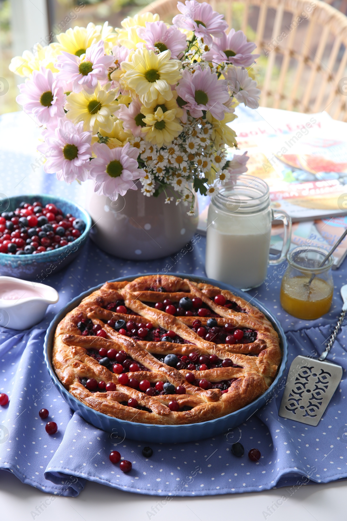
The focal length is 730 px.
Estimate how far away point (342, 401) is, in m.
0.82
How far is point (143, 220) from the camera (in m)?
0.96
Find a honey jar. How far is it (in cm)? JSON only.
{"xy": [300, 287], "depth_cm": 93.1}
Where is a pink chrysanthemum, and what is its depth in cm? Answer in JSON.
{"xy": [67, 151], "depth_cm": 78.6}
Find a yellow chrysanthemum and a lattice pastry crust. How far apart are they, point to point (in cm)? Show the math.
Yellow chrysanthemum: at (151, 75), depth ≈ 77.7 cm
Lattice pastry crust: at (154, 352), depth ≈ 83.4 cm
Gap in the image plane ≈ 30.1 cm
Depth gap = 83.4 − 77.7 = 5.7 cm
Distance = √(gap in the image plane² + depth gap²) = √(30.1² + 5.7²) = 30.6 cm
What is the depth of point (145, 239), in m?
0.98
